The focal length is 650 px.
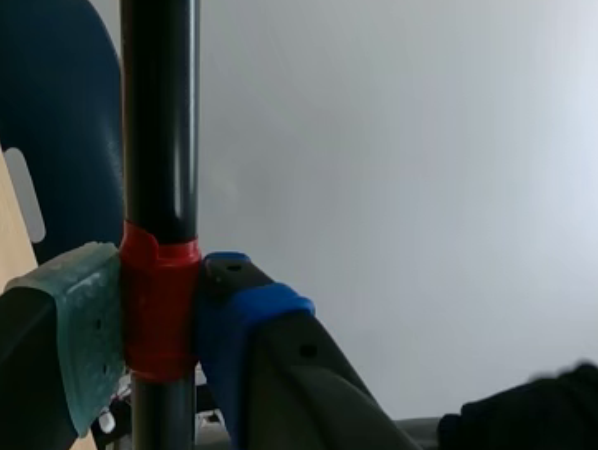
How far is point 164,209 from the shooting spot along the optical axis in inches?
4.44

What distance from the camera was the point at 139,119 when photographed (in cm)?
10.8

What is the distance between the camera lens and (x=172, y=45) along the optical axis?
0.104m

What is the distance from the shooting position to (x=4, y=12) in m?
0.622

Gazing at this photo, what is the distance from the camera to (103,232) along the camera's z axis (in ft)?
2.151

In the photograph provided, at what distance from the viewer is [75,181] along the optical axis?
0.640 metres

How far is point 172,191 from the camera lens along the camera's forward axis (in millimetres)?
112

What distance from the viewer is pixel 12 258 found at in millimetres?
532

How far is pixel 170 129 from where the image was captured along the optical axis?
0.108 metres
